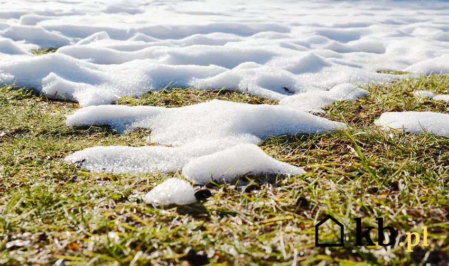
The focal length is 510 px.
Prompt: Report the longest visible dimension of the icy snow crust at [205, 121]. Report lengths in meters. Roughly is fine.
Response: 0.58 m

